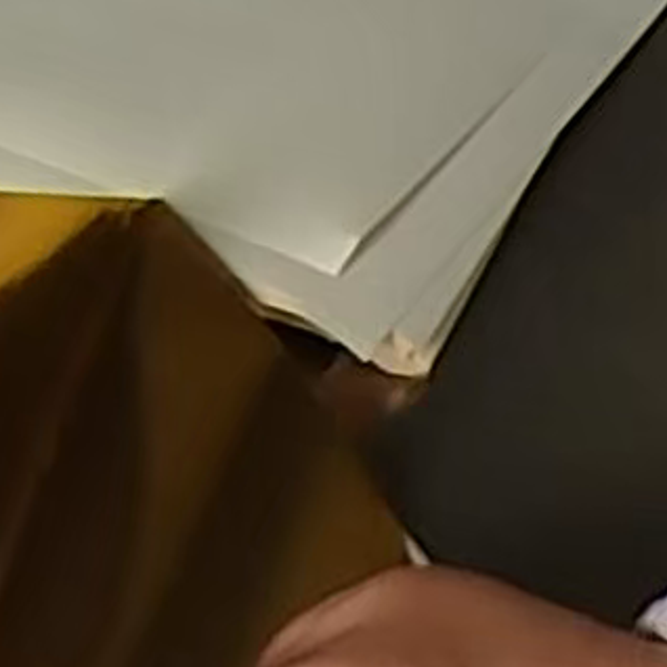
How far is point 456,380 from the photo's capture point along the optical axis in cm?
32.6

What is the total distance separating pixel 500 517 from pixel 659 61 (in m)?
0.177

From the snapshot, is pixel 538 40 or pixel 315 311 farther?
pixel 538 40

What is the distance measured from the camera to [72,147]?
35.1 cm

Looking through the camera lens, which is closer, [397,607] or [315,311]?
[397,607]

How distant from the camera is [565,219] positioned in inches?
14.59

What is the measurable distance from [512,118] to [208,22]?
0.084 m

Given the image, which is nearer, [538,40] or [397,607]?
[397,607]

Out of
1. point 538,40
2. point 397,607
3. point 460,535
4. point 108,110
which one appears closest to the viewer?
point 397,607

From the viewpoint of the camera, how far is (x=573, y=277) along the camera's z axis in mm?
358

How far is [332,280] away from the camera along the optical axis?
0.324 metres

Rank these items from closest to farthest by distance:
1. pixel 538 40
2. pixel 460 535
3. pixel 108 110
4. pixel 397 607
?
pixel 397 607
pixel 460 535
pixel 108 110
pixel 538 40

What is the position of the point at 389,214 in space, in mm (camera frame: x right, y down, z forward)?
(13, -27, 337)

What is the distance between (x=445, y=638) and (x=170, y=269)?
0.431ft

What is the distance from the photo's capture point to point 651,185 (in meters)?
0.388

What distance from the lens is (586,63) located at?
408 millimetres

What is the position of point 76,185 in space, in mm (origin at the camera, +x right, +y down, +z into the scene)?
(-62, -35, 348)

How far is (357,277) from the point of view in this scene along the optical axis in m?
0.326

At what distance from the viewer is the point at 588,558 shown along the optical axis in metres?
0.287

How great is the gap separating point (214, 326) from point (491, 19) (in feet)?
0.475

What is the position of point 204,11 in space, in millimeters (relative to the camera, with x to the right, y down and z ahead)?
(-34, -86, 384)

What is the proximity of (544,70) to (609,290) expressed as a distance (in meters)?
0.071

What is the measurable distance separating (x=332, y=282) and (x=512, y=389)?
0.046 metres
